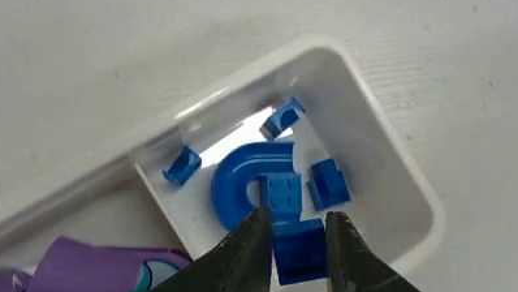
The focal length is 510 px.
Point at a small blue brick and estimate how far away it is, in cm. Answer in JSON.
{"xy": [328, 185], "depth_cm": 23.6}
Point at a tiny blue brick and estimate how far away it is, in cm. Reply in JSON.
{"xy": [186, 164], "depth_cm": 21.9}
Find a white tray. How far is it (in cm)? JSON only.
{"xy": [108, 197], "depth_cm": 22.1}
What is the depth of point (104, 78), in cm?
23.3
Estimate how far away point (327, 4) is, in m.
0.264
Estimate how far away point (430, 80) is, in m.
0.275
